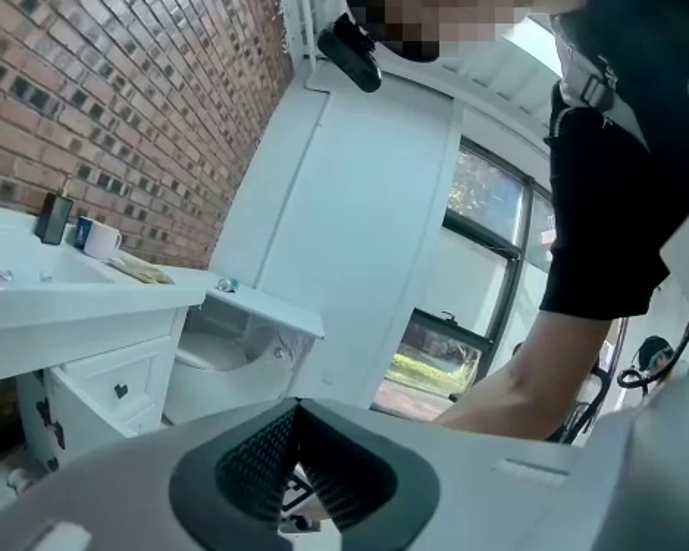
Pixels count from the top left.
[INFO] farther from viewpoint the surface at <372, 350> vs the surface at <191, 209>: surface at <372, 350>
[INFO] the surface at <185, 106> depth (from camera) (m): 0.57
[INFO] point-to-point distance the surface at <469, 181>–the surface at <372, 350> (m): 1.27
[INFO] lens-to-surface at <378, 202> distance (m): 1.27
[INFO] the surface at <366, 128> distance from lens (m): 1.27
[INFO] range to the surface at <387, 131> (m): 1.29
